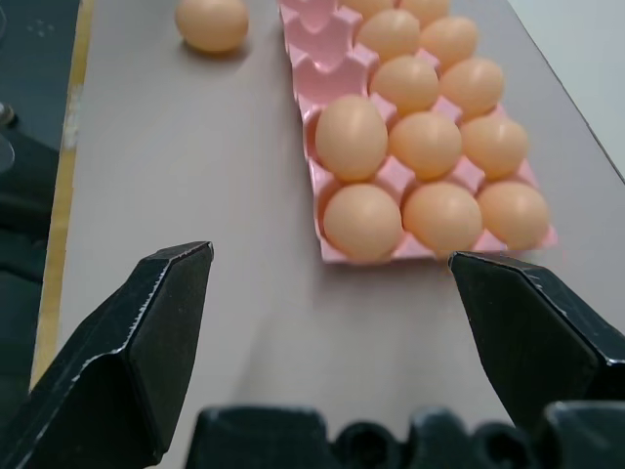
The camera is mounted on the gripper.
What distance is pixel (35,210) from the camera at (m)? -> ~0.373 meters
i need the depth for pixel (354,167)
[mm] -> ~198 millimeters
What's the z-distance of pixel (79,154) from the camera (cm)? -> ~21.7 centimeters
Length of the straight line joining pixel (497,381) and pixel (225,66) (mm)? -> ~259 millimeters
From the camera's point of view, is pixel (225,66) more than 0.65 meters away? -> no
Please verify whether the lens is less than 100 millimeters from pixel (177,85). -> no
